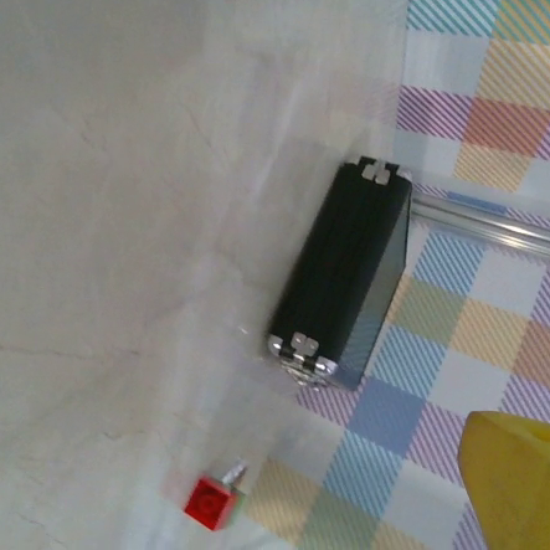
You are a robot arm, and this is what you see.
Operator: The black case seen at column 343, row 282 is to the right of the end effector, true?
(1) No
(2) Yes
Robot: 2
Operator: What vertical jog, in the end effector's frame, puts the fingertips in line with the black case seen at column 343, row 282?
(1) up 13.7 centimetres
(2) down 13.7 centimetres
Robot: 2
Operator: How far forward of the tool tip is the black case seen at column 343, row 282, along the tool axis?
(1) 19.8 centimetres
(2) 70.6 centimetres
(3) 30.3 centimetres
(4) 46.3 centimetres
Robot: 3
